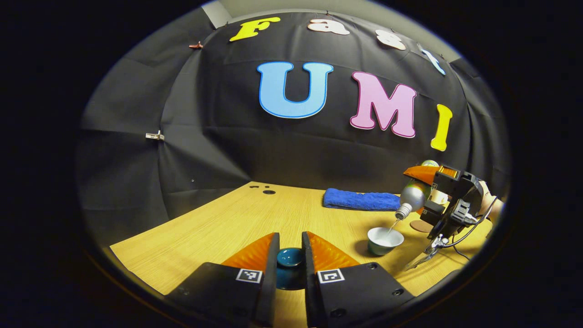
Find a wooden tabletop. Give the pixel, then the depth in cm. <227, 228>, 29 cm
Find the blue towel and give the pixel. <360, 200>
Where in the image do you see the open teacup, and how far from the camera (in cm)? <385, 240>, 23 cm
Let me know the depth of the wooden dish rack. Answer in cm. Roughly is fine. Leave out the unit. wooden dish rack not visible
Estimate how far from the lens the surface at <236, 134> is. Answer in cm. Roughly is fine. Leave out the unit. 65
